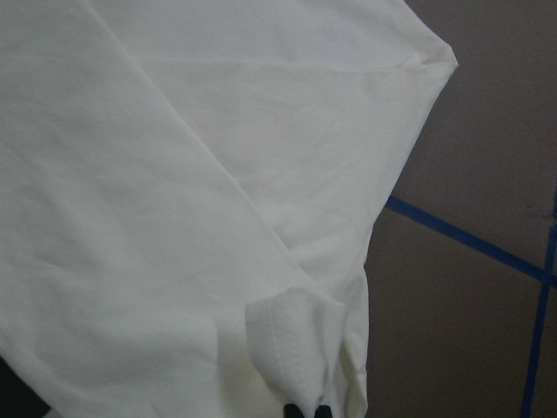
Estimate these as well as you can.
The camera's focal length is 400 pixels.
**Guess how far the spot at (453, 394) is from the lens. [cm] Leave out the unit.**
28.6

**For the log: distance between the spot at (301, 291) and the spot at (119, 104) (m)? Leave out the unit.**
0.136

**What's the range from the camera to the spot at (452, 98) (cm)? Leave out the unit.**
32.2

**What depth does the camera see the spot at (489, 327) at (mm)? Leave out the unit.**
310

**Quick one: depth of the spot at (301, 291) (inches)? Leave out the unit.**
6.5

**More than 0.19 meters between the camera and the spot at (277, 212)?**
yes

